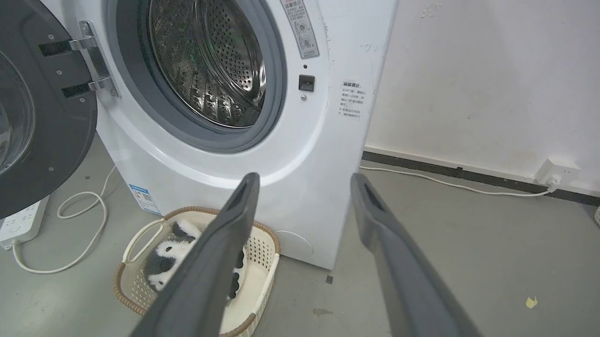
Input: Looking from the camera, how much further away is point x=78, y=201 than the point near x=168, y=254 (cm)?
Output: 29.3 cm
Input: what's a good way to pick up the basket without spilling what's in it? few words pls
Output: lift it by its handles, keeping it level
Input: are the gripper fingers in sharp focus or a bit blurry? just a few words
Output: a bit blurry
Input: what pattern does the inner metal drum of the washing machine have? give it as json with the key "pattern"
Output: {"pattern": "small round holes"}
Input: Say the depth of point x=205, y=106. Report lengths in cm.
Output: 53.2 cm
